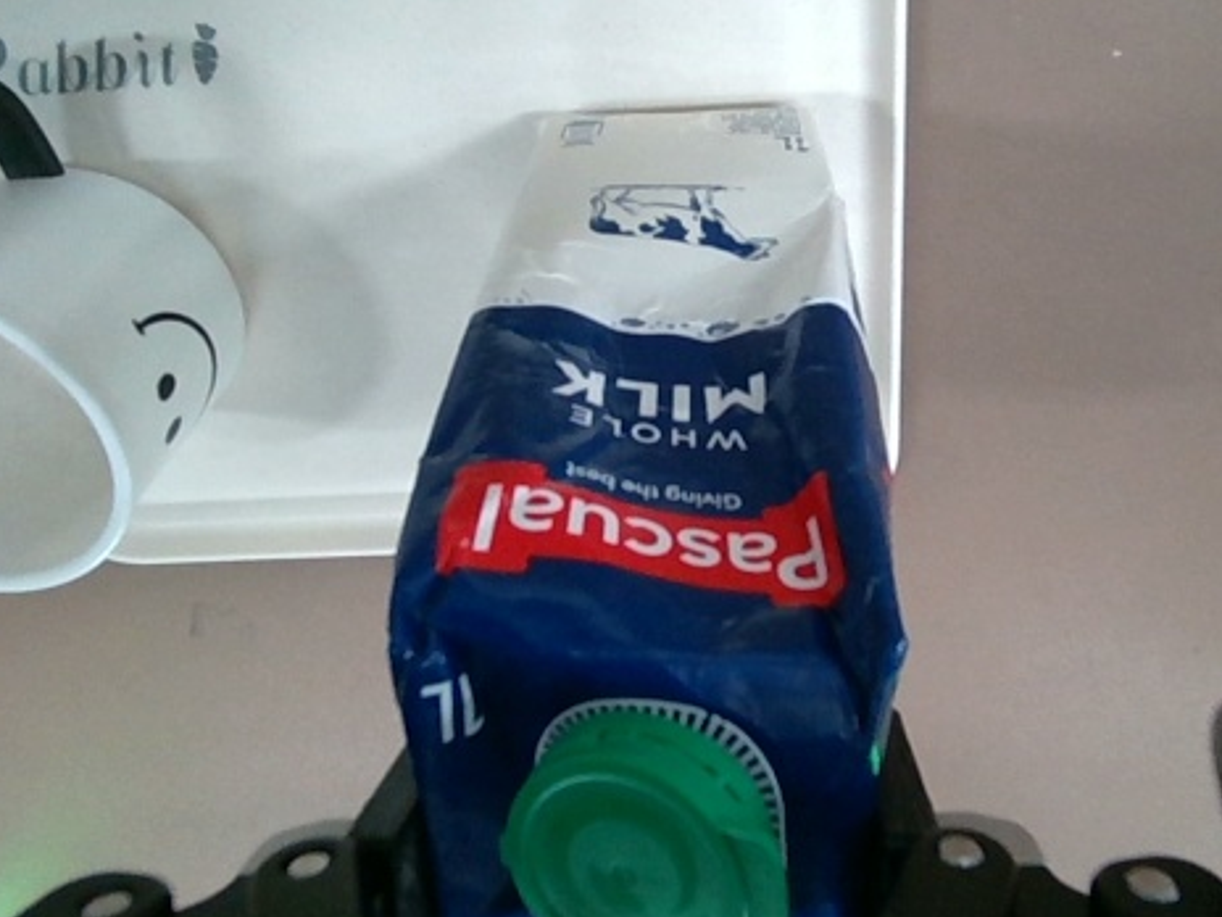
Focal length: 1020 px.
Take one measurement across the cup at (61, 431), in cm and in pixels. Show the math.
Physical span ≈ 11.9 cm
Opposite edges: (61, 164), (61, 581)
Apparent span = 581 − 164 = 417 px
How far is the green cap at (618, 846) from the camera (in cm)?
12.0
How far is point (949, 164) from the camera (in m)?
0.301
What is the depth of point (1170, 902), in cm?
10.1
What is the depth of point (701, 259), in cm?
19.7
